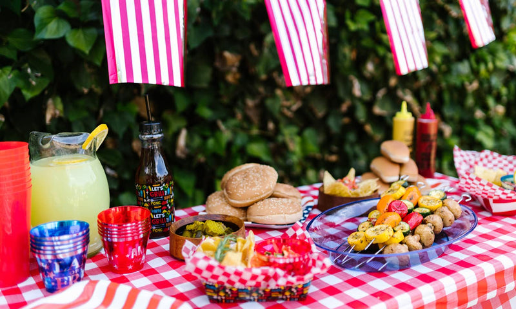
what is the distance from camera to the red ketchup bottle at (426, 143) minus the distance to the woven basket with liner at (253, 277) Around 62.8 centimeters
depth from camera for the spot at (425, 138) Around 164.7 centimeters
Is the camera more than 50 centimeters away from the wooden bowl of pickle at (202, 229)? Yes
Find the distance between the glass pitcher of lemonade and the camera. Around 117.7 centimeters
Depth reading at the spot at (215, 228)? Around 118.7 centimeters
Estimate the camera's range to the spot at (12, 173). Around 108.7 centimeters
